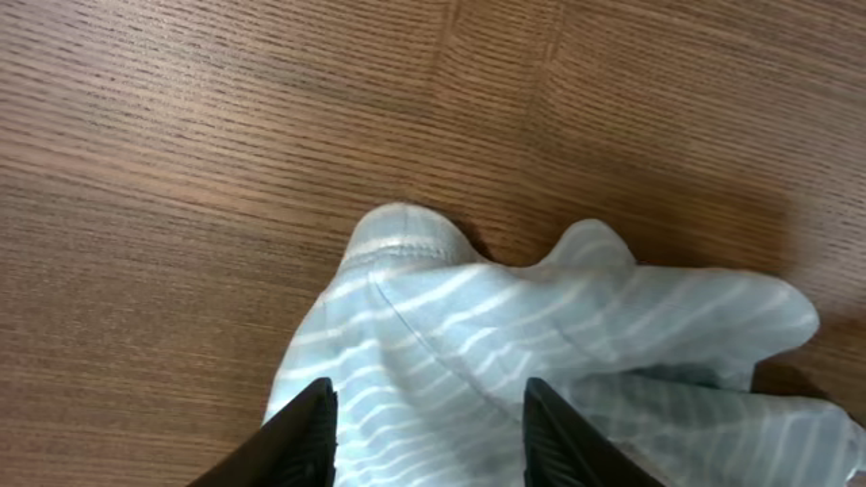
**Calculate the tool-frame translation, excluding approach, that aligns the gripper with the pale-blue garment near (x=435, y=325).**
Move 0.1 cm to the right and 2.2 cm down.

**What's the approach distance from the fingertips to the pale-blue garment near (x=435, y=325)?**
Close to 5.7 cm.

